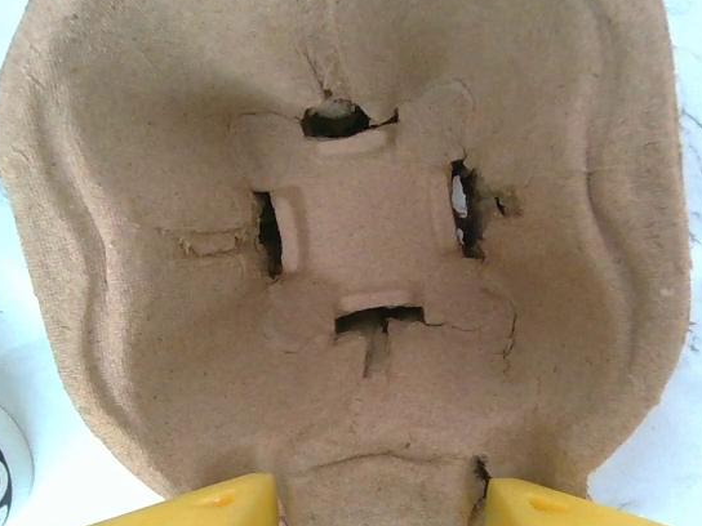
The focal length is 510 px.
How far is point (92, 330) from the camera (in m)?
0.09
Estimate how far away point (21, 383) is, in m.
0.19
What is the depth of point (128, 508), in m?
0.20
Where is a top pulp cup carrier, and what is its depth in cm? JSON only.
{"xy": [354, 223], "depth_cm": 12.3}
